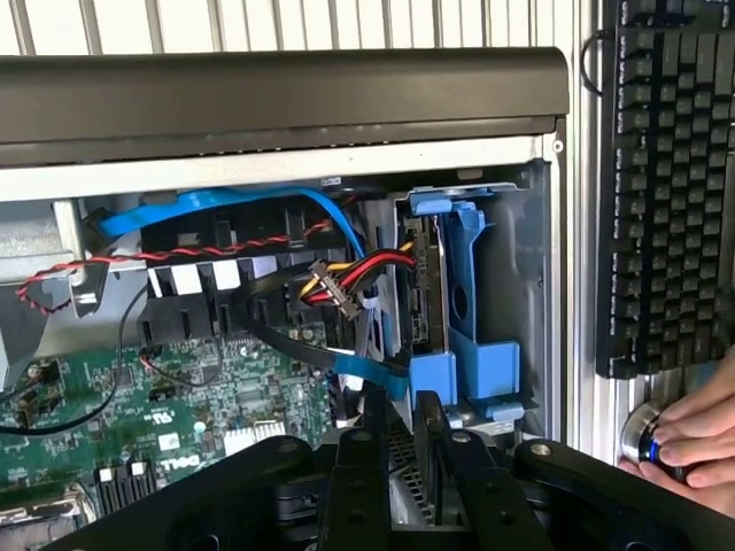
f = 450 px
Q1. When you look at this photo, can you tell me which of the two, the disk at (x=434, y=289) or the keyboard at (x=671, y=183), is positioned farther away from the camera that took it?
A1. The keyboard

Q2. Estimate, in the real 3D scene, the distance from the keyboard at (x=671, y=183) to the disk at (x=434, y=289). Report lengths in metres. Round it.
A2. 0.29 metres

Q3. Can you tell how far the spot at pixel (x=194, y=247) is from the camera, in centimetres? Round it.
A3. 23 centimetres

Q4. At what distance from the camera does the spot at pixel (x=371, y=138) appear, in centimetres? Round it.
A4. 18 centimetres

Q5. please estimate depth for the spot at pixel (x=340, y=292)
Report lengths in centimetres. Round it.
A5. 16 centimetres

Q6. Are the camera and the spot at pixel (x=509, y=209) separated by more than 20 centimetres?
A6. Yes

